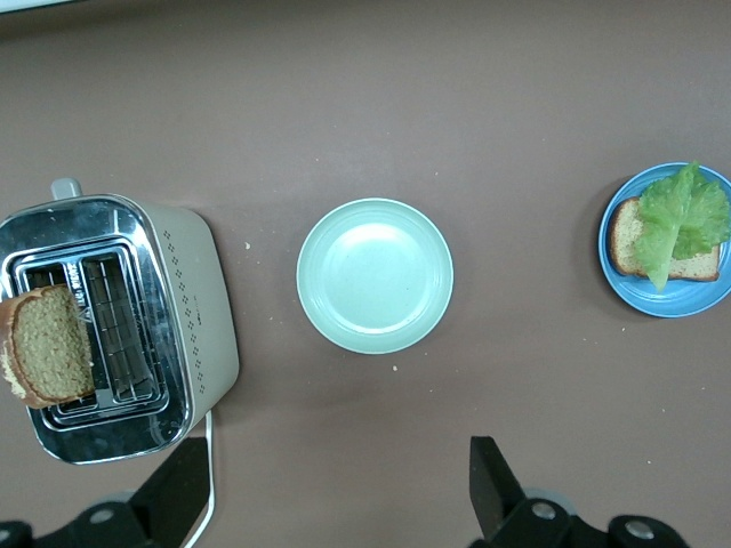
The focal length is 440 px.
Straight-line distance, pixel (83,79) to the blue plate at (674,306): 817mm.
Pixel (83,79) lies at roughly 560mm from the camera.
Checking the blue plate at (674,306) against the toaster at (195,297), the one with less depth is the toaster.
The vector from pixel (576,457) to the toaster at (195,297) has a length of 538mm.
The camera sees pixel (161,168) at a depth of 570mm.
